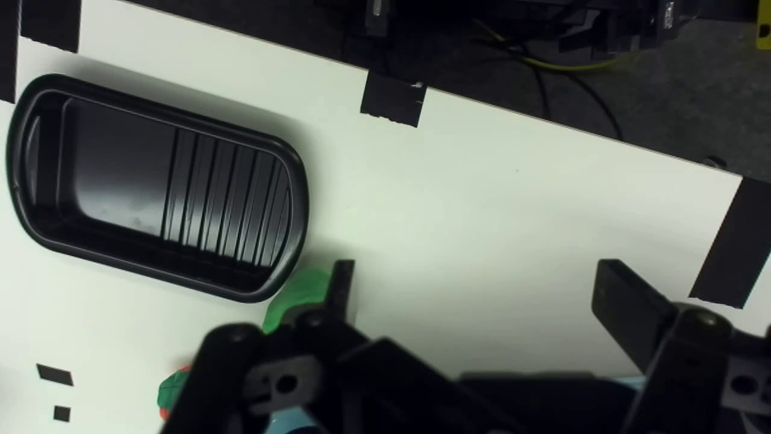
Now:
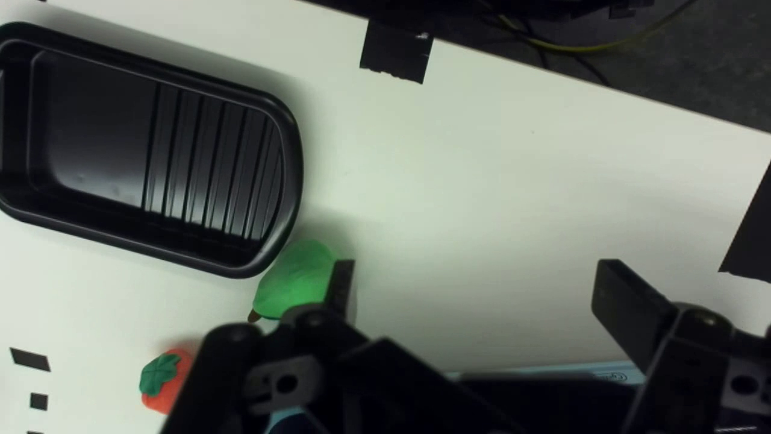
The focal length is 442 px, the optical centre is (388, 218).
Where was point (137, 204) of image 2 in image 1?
[157, 233]
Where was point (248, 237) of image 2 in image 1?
[258, 264]
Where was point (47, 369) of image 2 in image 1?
[70, 383]
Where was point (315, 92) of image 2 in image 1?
[320, 135]
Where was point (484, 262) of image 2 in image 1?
[474, 287]
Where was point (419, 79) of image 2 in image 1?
[414, 124]
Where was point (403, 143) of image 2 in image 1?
[400, 180]
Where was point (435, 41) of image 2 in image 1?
[428, 89]
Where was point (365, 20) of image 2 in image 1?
[365, 71]
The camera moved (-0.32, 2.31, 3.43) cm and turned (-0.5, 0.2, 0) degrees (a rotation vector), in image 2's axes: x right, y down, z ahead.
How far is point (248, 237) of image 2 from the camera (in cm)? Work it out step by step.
Same point in image 1: (258, 264)
Lens distortion: small
With the camera's turn undone = (258, 264) rotated by (0.5, -0.2, 0) degrees = (256, 260)
Shift in y = 260 - 237 = 23 px
Pixels from centre = 260 - 218 = 42 px
Depth = (focal length * move down - pixels from centre * move ahead) / shift = (442 * 2.31 - 42 * 3.43) / 23 = (1021.02 - 144.06) / 23 = 876.96 / 23 = 38.1 cm
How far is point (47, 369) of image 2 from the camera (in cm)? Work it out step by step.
Same point in image 1: (70, 383)
Lens distortion: small
With the camera's turn undone = (70, 383) rotated by (0.5, -0.2, 0) degrees = (69, 379)
Shift in x = 69 - 47 = 22 px
Pixels from centre = 69 - 388 = -319 px
Depth = (focal length * move right - pixels from centre * move ahead) / shift = (442 * (-0.32) - (-319) * 3.43) / 22 = (-141.44 - (-1094.17)) / 22 = 952.73 / 22 = 43.3 cm
